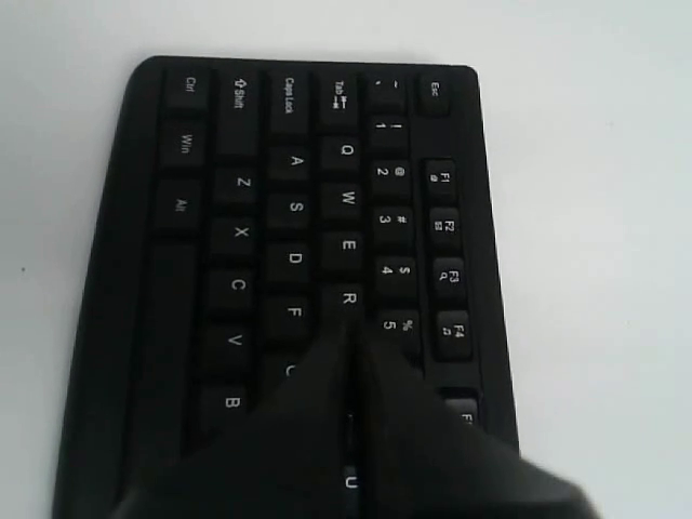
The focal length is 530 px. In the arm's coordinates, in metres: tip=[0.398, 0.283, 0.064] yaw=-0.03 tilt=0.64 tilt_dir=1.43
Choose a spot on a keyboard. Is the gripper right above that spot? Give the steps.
Keyboard: pixel (238, 216)
Where the gripper would land: (332, 388)
Gap right in the picture ≈ -0.035 m
Gap up in the picture ≈ 0.057 m
Picture right, in the arm's axes = (cos(yaw), sin(yaw)) = (cos(-0.03), sin(-0.03)) = (1.000, -0.030)
Picture up, in the arm's axes = (-sin(yaw), cos(yaw)) = (0.030, 1.000)
Move = gap right · picture right + gap up · picture up = -0.035 · (1.000, -0.030) + 0.057 · (0.030, 1.000) = (-0.033, 0.058) m
Target = tip + move = (0.398, 0.283) + (-0.033, 0.058) = (0.365, 0.341) m
Length of the move = √((-0.033)² + 0.058²) = 0.067 m
Lined up (within 0.02 m)? 0.067 ≥ 0.02, so no
